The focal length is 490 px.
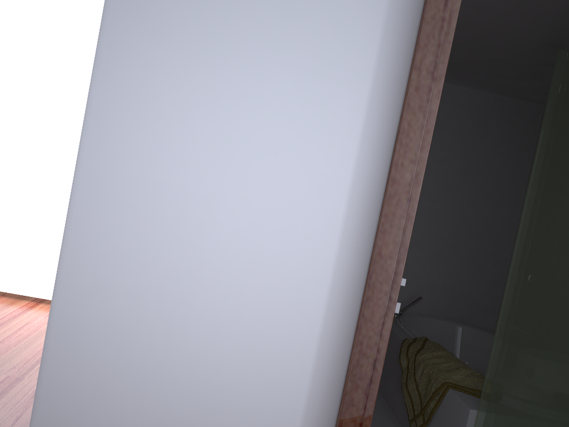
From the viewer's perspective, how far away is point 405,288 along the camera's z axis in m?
3.98

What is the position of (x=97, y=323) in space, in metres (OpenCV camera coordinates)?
(-0.45, 0.26, 1.19)

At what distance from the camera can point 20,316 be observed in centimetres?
349

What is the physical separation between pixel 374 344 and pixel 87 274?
71 cm

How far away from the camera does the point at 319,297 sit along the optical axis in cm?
123

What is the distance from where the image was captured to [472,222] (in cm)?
399

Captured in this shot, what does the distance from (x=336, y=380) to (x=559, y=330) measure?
3.47 ft

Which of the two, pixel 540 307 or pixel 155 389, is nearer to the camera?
pixel 155 389

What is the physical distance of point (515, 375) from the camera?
6.66 feet

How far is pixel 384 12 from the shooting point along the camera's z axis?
119cm

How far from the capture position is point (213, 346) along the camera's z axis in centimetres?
121

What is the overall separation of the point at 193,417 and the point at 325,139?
0.76 metres

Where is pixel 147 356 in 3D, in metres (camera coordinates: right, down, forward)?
(-0.33, 0.35, 1.20)

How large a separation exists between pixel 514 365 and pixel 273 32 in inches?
66.7

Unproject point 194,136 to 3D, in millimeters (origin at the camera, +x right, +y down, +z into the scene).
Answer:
(-214, -184, 1177)

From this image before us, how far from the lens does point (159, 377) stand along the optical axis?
1.21 m

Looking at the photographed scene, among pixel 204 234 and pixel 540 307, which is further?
pixel 540 307

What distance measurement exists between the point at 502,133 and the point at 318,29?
10.6ft

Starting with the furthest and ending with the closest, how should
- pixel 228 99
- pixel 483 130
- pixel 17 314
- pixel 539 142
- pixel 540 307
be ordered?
pixel 483 130 → pixel 17 314 → pixel 539 142 → pixel 540 307 → pixel 228 99

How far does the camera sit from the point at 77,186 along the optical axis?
3.82ft

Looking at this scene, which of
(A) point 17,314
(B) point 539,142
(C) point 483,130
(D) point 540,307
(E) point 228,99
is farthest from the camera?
(C) point 483,130

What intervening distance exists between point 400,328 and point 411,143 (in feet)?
8.38

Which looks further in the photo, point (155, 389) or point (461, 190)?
point (461, 190)
